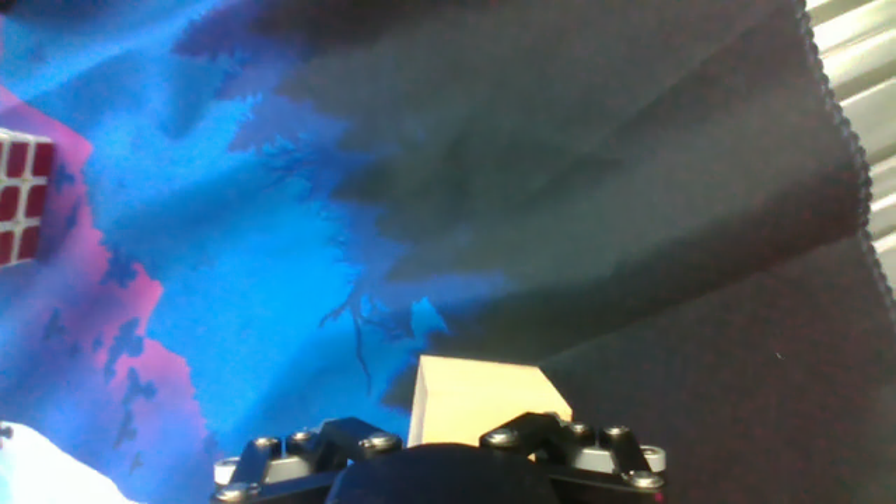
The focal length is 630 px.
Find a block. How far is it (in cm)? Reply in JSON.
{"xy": [25, 149], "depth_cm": 27.9}
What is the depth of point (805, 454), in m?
0.355
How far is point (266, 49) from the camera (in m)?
0.298
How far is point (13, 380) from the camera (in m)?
0.306
